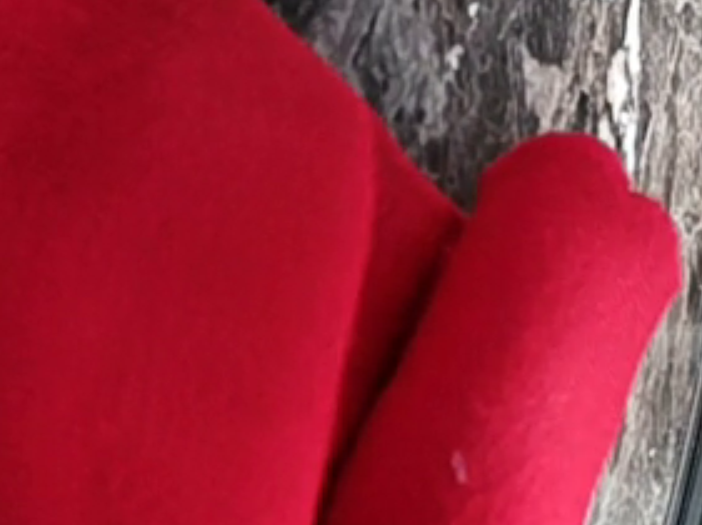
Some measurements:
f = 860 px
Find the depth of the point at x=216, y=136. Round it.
3 inches.
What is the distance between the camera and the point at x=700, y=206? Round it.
8 inches.
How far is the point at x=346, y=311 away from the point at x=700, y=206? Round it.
6 inches.
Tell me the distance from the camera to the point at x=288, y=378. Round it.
3 inches.
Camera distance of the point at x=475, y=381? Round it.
3 inches.
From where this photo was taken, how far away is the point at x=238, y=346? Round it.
3 inches.
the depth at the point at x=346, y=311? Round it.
3 inches.
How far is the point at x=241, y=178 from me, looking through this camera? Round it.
3 inches.
